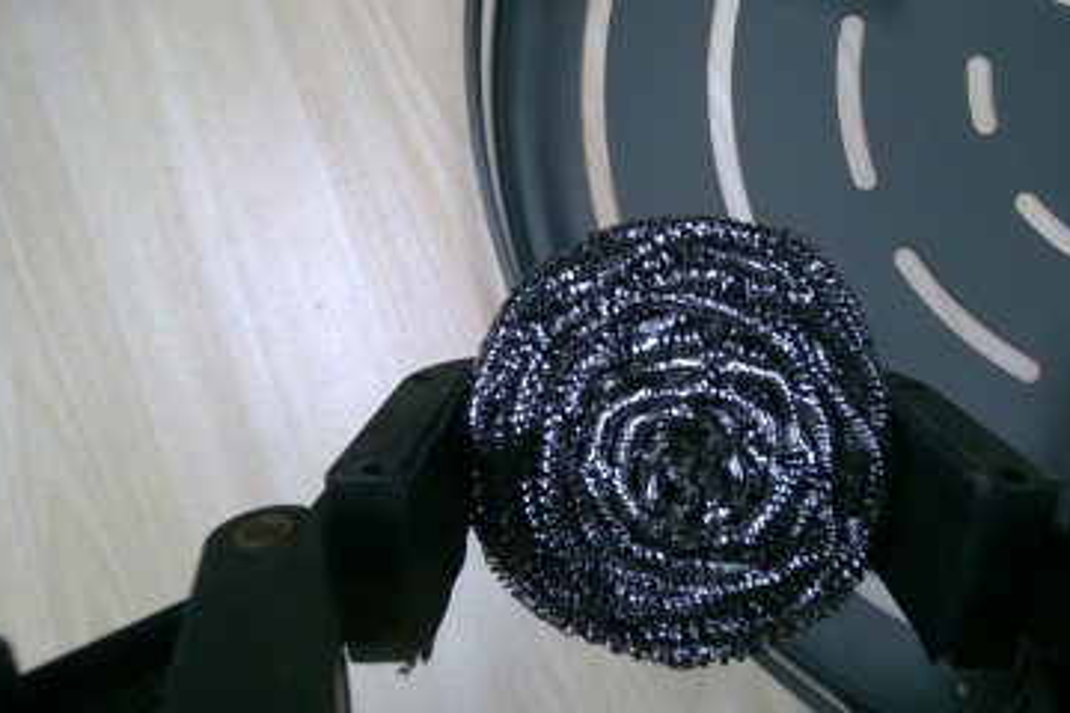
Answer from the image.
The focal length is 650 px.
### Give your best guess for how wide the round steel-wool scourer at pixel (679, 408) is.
1.8 in.

